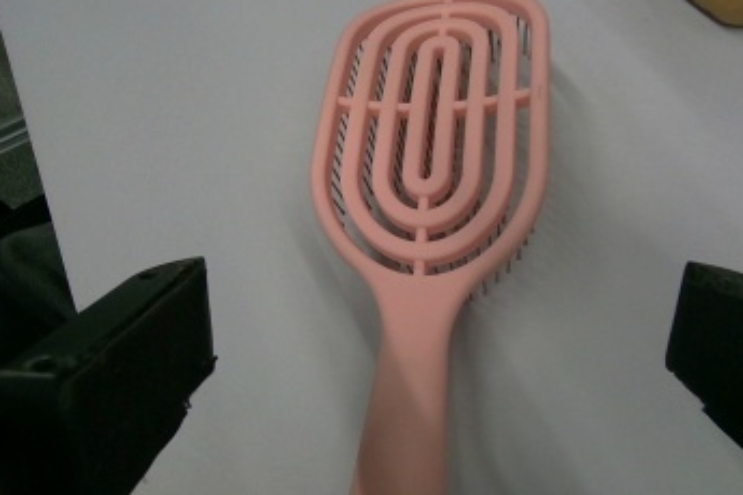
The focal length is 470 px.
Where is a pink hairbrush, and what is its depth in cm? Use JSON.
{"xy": [431, 153], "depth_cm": 14.9}
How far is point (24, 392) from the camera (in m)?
0.053
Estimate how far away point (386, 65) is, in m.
0.164
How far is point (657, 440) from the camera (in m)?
0.138
